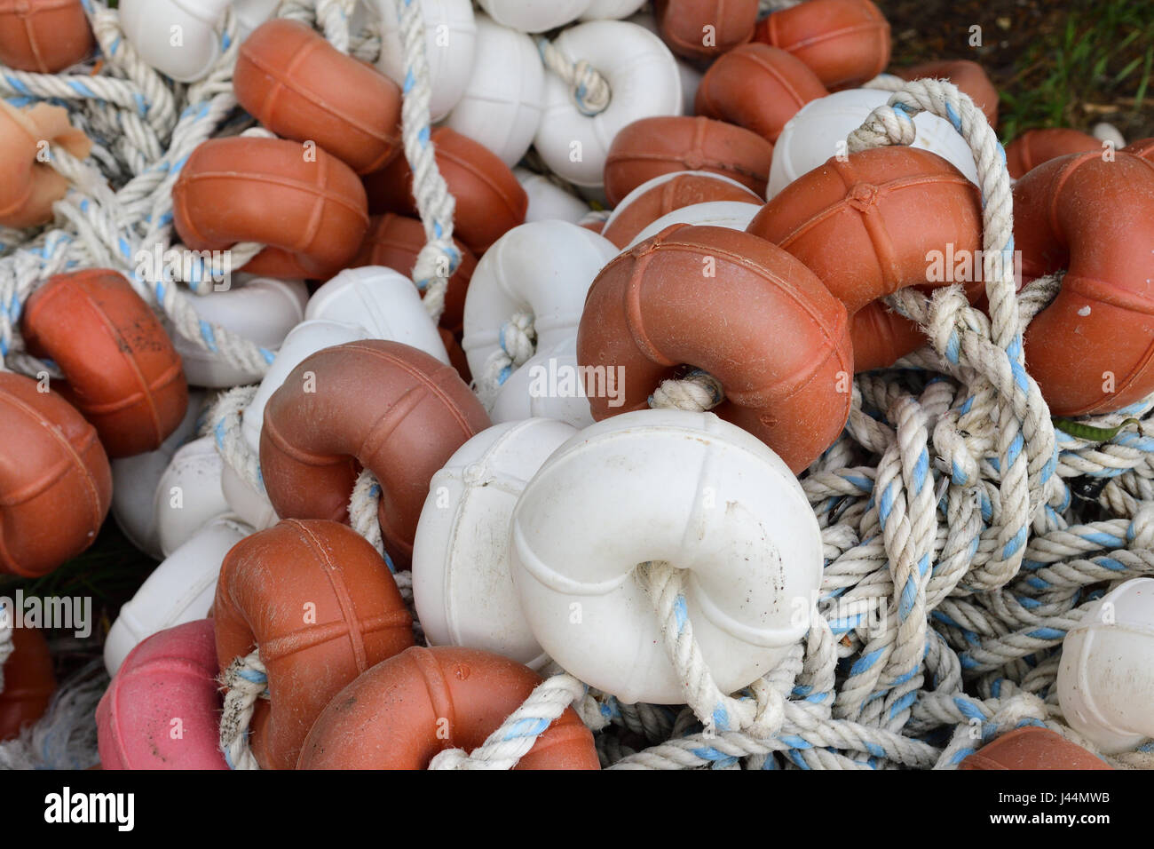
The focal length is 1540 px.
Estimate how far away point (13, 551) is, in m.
0.850
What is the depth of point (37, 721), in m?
0.900
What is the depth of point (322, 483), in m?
0.791
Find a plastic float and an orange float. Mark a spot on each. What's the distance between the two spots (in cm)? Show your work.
Plastic float: pixel (650, 528), depth ≈ 62.9 cm
Orange float: pixel (435, 715), depth ≈ 66.6 cm
Gap in the image plane ≈ 12.4 cm
Depth gap = 66.6 - 62.9 = 3.7 cm
Distance = √(gap in the image plane² + depth gap²) = √(12.4² + 3.7²) = 12.9 cm
